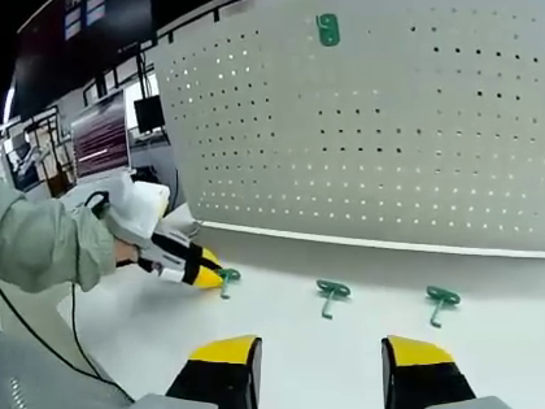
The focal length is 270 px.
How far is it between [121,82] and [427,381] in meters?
6.71

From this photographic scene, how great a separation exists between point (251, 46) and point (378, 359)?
1.383ft

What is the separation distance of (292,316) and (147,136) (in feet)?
9.31

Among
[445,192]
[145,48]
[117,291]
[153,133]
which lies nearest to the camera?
[445,192]

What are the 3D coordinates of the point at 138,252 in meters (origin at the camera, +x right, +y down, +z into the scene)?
(-0.175, 0.059, 0.320)

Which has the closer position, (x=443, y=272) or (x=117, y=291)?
(x=443, y=272)

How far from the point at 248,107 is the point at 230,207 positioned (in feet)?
0.64

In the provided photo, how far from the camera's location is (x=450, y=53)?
0.751ft

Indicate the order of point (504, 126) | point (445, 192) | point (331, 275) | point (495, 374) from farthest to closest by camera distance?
point (331, 275)
point (445, 192)
point (504, 126)
point (495, 374)

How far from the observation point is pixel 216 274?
38.1 centimetres

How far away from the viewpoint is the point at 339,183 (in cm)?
38.0

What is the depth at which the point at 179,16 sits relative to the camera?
3.55 m

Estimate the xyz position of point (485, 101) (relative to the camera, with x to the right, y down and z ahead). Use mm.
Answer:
(241, -124, 231)

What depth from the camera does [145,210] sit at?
30.3 centimetres

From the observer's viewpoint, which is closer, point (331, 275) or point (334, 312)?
point (334, 312)

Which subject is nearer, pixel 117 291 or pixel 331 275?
pixel 331 275

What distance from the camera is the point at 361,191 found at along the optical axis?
36.8 centimetres

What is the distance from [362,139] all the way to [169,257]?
0.29 metres

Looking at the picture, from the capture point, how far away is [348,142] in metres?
0.34

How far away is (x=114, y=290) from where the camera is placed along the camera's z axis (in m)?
0.42

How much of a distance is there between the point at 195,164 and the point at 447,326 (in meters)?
0.48

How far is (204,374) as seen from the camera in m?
0.07

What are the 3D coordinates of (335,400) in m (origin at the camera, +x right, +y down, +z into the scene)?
(0.050, 0.179, 0.199)
